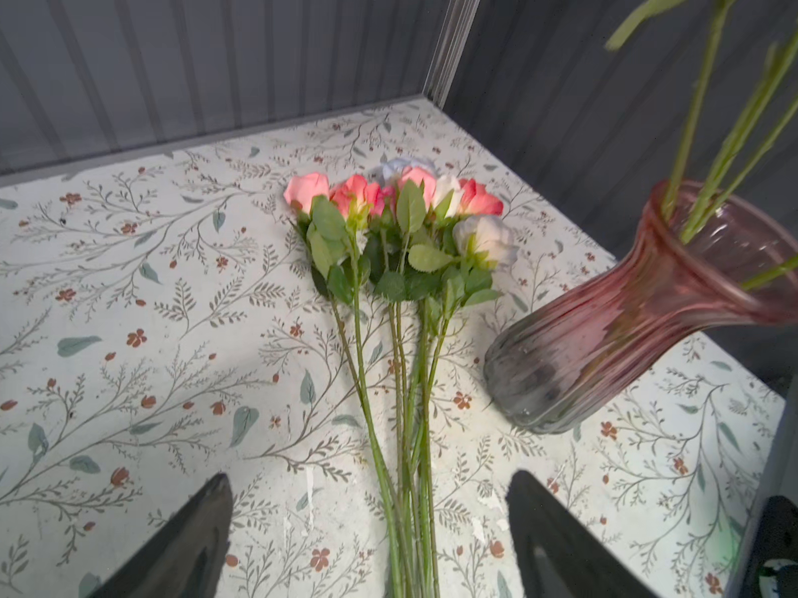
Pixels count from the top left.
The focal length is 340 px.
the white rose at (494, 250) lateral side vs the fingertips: right
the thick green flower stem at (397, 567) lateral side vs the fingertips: right
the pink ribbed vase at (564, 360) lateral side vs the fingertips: right
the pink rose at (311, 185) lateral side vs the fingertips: left
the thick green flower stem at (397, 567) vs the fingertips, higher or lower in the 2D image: lower
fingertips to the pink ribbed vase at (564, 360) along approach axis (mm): 152
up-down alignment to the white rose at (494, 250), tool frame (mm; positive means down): 42
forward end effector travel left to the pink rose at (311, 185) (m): 0.352
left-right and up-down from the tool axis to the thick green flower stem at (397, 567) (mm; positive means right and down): [22, 186]
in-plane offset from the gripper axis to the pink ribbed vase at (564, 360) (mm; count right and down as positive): [155, 70]
